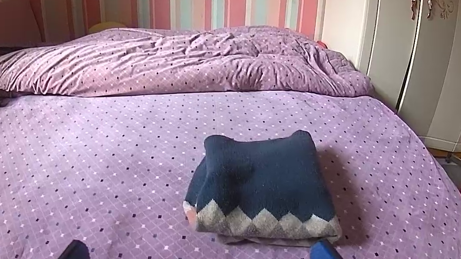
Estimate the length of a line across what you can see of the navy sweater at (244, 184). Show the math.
Physical span ≈ 27.2 cm
Opposite edges: (188, 184), (326, 186)
Span in the image = sqrt((326 - 188)^2 + (186 - 184)^2) = 138 px
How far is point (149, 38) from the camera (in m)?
1.14
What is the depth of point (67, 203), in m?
0.53
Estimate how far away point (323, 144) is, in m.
0.71
